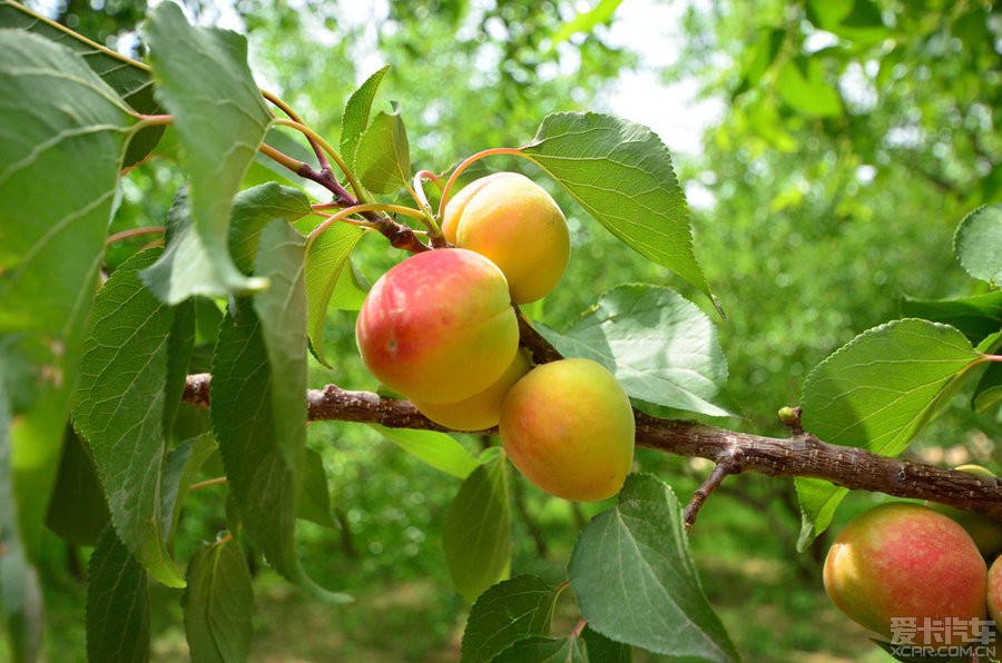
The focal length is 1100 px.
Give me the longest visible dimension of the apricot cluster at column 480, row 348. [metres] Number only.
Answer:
0.095
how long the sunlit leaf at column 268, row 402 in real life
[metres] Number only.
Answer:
0.087
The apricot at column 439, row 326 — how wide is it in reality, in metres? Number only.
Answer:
0.042
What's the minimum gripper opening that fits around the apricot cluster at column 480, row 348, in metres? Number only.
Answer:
0.064
